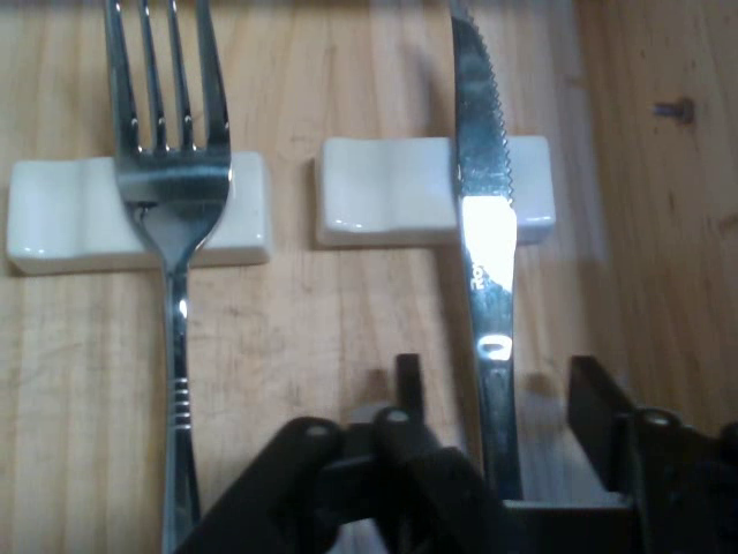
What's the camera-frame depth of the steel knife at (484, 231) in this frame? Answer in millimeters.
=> The steel knife at (484, 231) sits about 218mm away.
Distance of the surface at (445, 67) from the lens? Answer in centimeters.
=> It's about 25.0cm away.
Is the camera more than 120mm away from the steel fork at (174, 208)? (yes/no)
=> Yes
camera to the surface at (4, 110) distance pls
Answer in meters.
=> 0.232m or so.
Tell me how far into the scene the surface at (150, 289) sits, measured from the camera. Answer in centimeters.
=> Around 22.1cm.
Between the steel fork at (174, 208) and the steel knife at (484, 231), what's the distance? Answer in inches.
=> Close to 3.7in.
